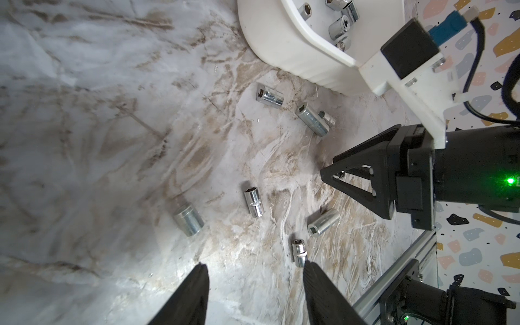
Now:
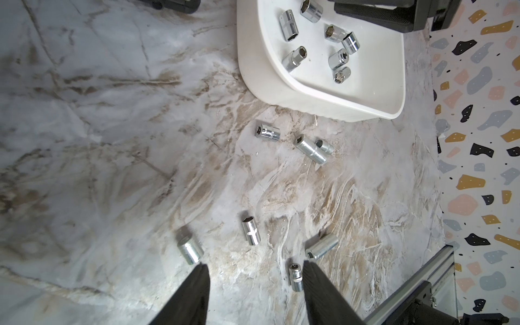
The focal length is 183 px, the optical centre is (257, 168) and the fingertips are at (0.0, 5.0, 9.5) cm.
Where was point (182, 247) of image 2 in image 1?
[178, 217]
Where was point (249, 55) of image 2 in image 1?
[254, 1]
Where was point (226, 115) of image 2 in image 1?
[225, 73]
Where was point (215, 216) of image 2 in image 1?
[215, 185]
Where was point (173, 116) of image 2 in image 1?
[165, 66]
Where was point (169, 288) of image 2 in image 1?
[165, 264]
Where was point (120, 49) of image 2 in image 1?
out of view
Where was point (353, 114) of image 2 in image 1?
[355, 85]
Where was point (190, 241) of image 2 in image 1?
[187, 211]
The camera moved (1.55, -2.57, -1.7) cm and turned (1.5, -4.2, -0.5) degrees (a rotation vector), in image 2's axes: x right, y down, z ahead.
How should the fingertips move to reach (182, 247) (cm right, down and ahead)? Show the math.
Match in image 1: (178, 217)
Lens distortion: small, but non-square pixels can throw off triangulation
Depth ≈ 15.0 cm
Right of the camera ≈ -6.1 cm
Down from the camera ≈ 6.0 cm
From the fingertips = (right, down, depth) - fingertips = (-6.1, 6.0, 15.0) - (0.0, 5.0, 9.5) = (-6.1, 1.0, 5.5) cm
Between the fingers? no
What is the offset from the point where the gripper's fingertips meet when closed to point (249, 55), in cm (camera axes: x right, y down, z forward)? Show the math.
Match in image 1: (254, 1)
Lens distortion: small
With the camera's turn undone = (254, 1) rotated by (-1.5, 4.2, 0.5) degrees = (269, 9)
Parallax in y = 9 - 55 = -46 px
Pixels from centre = 9 - 168 = -159 px
Depth = (focal length × move down - pixels from centre × move ahead) / parallax = (183 × (-2.57) - (-159) × (-1.7)) / (-46) = (-470.31 - 270.3) / (-46) = -740.61 / (-46) = 16.1 cm
Right of the camera ≈ -0.7 cm
Down from the camera ≈ -9.3 cm
From the fingertips = (right, down, depth) - fingertips = (-0.7, -9.3, 16.1) - (0.0, 5.0, 9.5) = (-0.7, -14.3, 6.6) cm
Between the fingers? no
